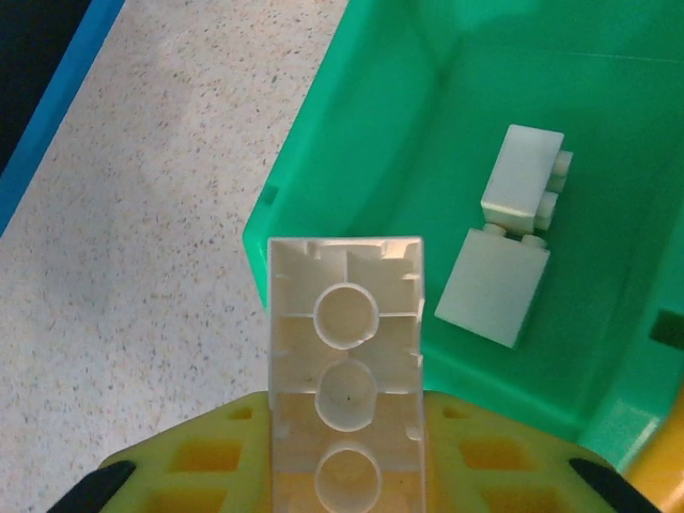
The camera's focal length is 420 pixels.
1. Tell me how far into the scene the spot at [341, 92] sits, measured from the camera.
Somewhere near 14.3 centimeters.
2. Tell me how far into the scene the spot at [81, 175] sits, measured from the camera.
Somewhere near 33.8 centimeters.
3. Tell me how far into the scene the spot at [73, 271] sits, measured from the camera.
Somewhere near 31.1 centimeters.
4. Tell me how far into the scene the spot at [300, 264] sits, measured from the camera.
Somewhere near 8.7 centimeters.
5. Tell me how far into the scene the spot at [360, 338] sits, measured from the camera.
Somewhere near 8.2 centimeters.
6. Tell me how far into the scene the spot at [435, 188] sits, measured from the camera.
Somewhere near 19.3 centimeters.
